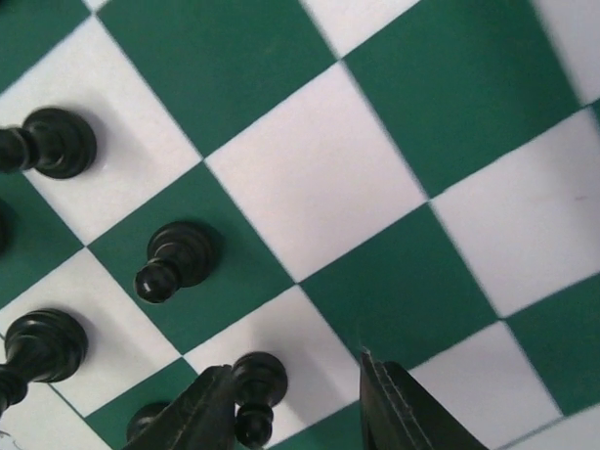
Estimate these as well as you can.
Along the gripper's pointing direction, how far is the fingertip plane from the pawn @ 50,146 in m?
0.010

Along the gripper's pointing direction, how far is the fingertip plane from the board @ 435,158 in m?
0.022

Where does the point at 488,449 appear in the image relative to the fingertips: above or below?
below

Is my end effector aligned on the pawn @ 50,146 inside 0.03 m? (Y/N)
N

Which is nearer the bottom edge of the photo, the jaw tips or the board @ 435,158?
the jaw tips

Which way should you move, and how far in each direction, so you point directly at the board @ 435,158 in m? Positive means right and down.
+0.028, -0.047

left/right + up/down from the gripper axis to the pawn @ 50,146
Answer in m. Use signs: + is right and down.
-0.052, -0.052

